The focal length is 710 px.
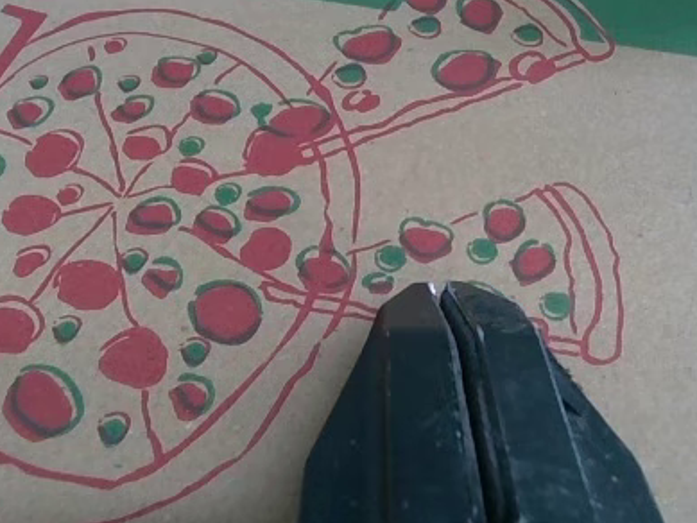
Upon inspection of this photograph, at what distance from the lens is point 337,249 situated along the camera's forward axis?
0.11 meters

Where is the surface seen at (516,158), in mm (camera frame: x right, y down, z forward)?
(29, -18, 118)

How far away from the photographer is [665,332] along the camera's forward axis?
9.8 centimetres

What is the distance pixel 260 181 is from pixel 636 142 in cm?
6.5

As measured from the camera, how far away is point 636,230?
0.11 m

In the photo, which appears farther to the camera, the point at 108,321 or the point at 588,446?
the point at 108,321

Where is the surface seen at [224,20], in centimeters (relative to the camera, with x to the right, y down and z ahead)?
(-2.5, -4.8, 13.9)

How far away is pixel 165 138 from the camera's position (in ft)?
0.40

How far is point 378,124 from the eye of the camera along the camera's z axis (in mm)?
123

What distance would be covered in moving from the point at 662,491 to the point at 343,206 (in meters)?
0.06

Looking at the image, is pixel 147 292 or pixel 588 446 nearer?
pixel 588 446

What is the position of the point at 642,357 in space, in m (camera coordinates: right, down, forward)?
(0.041, 0.013, 0.096)

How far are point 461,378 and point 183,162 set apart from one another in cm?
6.9

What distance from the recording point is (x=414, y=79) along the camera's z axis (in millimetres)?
129

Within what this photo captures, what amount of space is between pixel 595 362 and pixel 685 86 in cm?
6.1

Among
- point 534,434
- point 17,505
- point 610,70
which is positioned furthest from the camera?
point 610,70

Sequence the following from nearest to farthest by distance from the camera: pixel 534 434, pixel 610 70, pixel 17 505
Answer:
pixel 534 434, pixel 17 505, pixel 610 70

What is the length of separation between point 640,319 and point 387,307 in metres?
0.04

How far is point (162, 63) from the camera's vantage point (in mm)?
134

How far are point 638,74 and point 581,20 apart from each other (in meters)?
0.02

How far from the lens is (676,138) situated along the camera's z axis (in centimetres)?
11.8

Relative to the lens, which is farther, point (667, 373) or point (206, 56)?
point (206, 56)

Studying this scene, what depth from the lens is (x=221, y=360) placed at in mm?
100
